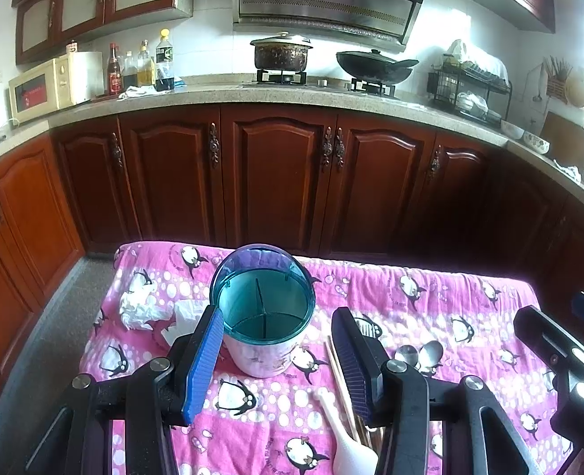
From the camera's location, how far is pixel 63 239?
0.96 metres

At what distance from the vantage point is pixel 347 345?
0.10 metres

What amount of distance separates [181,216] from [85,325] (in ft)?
2.08

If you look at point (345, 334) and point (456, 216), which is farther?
point (456, 216)

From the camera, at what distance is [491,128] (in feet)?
3.26

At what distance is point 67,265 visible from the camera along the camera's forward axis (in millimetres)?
992

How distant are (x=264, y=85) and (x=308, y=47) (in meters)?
0.27

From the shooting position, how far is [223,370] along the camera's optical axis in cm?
33.3

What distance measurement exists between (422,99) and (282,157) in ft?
3.28

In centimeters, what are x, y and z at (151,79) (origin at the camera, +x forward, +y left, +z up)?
(94.1, 59.8, 69.8)

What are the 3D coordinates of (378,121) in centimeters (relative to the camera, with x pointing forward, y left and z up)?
(87.6, -30.7, 40.7)

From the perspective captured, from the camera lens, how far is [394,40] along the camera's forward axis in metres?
1.09

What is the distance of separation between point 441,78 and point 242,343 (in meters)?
1.61

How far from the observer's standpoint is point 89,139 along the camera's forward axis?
2.706ft

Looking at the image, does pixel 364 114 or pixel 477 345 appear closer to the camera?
pixel 477 345

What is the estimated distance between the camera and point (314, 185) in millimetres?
1016

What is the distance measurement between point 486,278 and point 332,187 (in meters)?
0.67

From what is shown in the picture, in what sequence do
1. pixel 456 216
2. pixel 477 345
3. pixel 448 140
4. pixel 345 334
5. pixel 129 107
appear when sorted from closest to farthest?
pixel 345 334, pixel 477 345, pixel 129 107, pixel 448 140, pixel 456 216

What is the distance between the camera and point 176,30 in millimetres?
1040

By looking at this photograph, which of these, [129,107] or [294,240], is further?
[294,240]

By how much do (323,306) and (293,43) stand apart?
93.9cm

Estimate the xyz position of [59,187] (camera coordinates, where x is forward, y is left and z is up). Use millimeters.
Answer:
(889, 1033, 241)

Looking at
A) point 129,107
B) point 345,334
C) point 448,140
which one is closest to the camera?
point 345,334
